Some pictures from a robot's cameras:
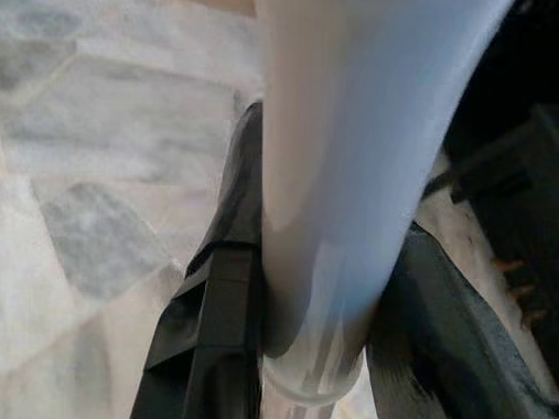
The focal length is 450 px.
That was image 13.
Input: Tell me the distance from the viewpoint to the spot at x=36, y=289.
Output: 0.698 meters
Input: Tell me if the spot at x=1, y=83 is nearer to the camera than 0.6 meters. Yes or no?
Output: No
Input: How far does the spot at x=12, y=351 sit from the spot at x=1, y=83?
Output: 0.469 meters
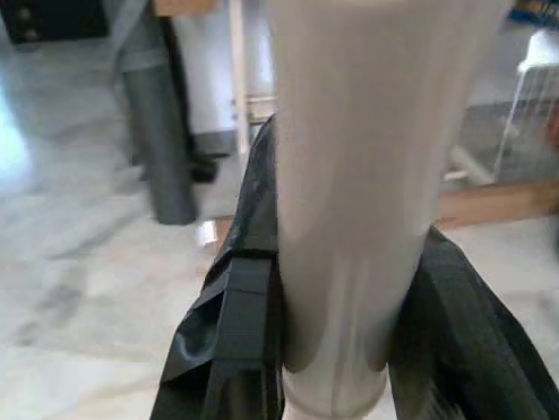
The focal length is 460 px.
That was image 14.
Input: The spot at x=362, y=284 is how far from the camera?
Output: 0.065 meters
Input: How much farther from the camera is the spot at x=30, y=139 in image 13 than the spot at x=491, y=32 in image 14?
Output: 0.725 meters
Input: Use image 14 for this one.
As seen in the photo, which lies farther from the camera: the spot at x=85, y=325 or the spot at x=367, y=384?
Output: The spot at x=85, y=325
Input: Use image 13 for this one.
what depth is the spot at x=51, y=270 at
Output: 0.720 meters
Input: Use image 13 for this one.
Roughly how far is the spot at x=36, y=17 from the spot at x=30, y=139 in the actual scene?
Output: 0.275 meters
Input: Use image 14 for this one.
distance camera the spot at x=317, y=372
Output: 0.083 meters
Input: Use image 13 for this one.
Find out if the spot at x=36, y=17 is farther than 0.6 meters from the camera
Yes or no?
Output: Yes
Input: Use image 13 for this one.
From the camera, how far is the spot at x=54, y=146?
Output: 0.799 meters
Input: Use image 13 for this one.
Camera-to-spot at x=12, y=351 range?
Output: 0.651 meters
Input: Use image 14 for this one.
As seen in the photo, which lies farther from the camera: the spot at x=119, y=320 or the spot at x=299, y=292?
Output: The spot at x=119, y=320
